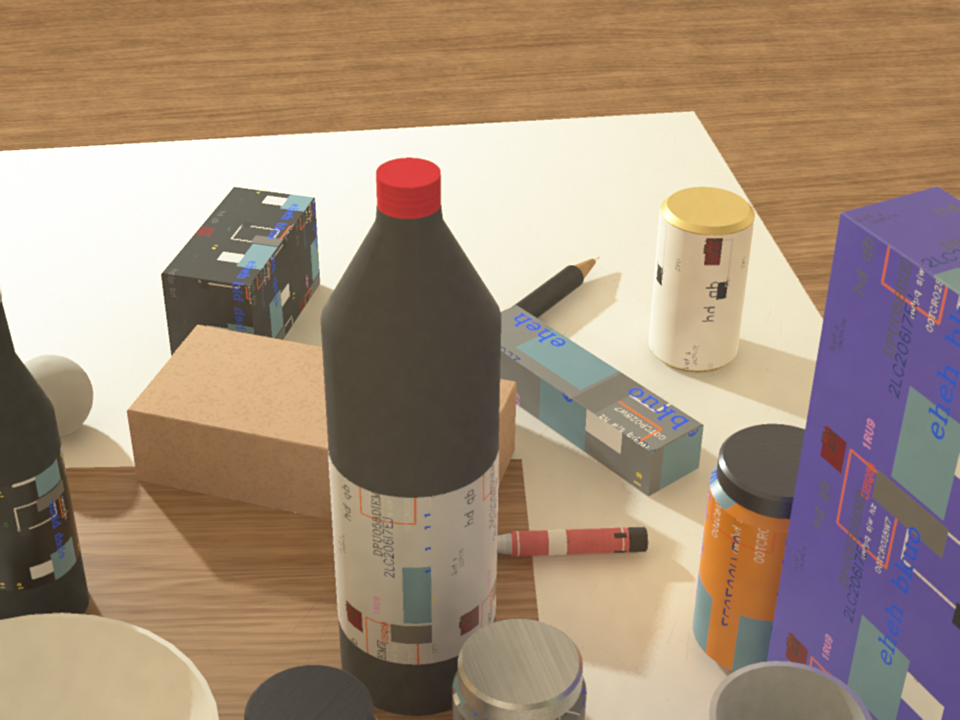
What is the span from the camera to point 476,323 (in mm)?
710

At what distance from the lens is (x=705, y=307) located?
106.8cm

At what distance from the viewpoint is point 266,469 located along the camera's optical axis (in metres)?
0.955

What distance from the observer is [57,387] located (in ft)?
3.279

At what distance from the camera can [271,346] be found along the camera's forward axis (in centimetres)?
102.2

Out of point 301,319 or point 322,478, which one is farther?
point 301,319

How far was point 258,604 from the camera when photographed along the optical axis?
0.900 metres

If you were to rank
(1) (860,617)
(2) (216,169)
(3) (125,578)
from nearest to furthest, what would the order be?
1. (1) (860,617)
2. (3) (125,578)
3. (2) (216,169)

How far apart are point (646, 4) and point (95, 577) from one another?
111.23 inches

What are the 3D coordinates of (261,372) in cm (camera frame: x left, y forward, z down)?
(14.4, 99.7, 0.8)

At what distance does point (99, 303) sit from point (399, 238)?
1.799 feet

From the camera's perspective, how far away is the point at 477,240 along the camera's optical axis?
126.0cm

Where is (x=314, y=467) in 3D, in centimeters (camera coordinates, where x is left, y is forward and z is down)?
(10.3, 94.2, 6.7)

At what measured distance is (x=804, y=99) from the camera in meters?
3.082

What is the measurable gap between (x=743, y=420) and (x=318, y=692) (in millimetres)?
475

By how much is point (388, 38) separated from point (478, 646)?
2727mm

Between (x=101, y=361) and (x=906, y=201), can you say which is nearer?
(x=906, y=201)
